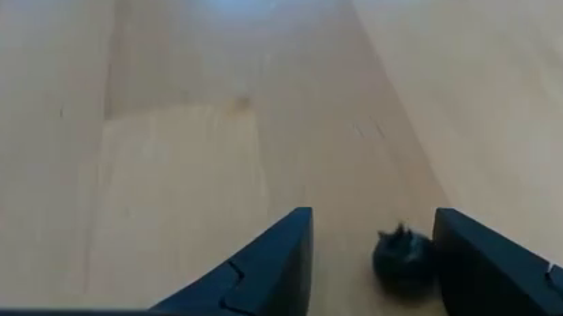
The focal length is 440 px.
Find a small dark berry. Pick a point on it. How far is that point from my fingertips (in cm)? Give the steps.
Where the fingertips would meet: at (377, 228), depth ≈ 11.0 cm
Small dark berry: at (404, 259), depth ≈ 10.4 cm
Forward = object depth - fingertip depth = 10.4 - 11.0 = -0.6 cm
Right of the fingertips ≈ 0.6 cm
Down from the fingertips ≈ 0.6 cm
Straight-line distance = sqrt(forward^2 + right^2 + down^2) = sqrt((-0.6)^2 + 0.6^2 + 0.6^2) = 1.0 cm
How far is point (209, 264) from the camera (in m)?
0.114
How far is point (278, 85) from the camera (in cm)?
15.2
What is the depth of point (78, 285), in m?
0.111
